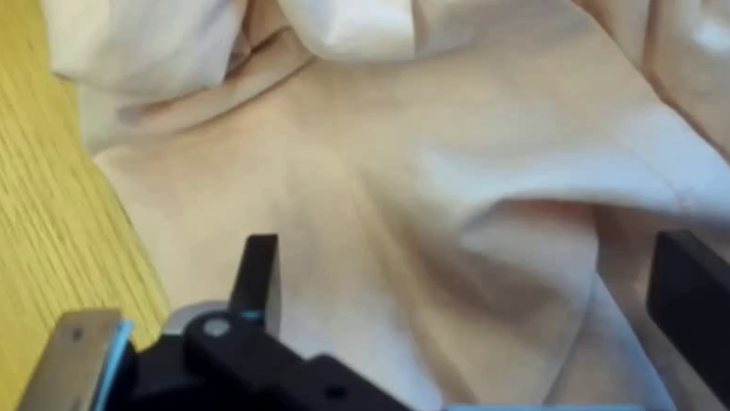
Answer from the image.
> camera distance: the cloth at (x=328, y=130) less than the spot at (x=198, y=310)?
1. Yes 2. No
2
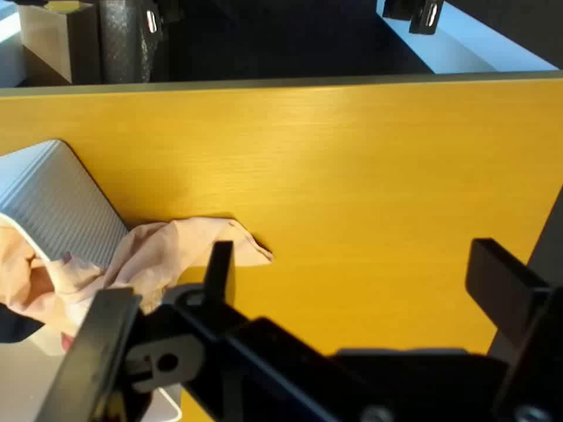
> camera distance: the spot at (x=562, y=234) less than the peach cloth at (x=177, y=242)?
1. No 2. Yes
1
